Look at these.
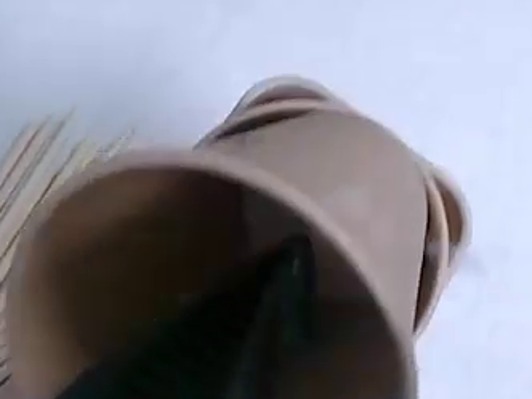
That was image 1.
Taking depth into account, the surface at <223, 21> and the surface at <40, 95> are 100 millimetres apart.
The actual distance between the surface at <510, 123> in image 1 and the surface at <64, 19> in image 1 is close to 242 millimetres.
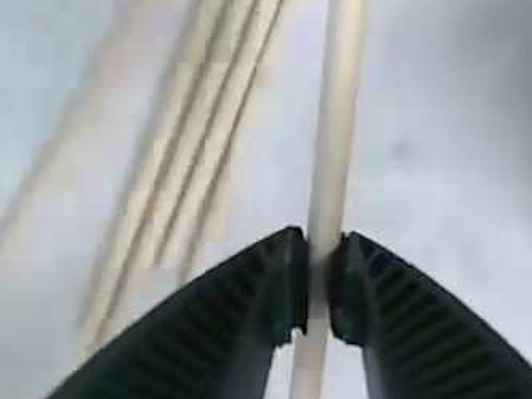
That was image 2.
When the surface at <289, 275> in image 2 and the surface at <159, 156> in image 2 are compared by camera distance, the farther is the surface at <159, 156> in image 2.
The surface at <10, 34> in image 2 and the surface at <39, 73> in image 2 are 14 millimetres apart.
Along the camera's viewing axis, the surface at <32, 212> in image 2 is 222 millimetres out.
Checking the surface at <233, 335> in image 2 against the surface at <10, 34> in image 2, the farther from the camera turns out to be the surface at <10, 34> in image 2.
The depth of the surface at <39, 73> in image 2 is 215 millimetres.
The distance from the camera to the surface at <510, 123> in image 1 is 381 millimetres.
